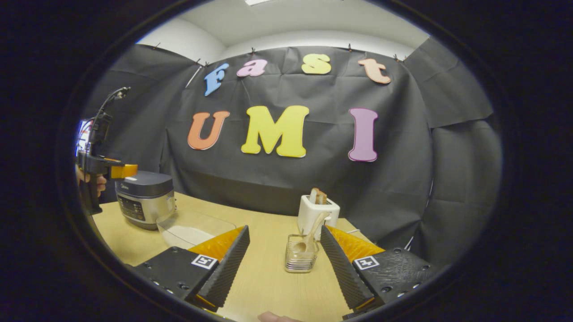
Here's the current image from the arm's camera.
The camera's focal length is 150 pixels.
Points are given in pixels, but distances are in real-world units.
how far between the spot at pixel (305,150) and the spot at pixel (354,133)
about 0.263m
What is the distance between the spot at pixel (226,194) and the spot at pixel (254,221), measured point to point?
about 0.287m
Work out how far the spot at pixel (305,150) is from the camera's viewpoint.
about 0.713m
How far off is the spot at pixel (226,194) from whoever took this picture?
about 0.813m
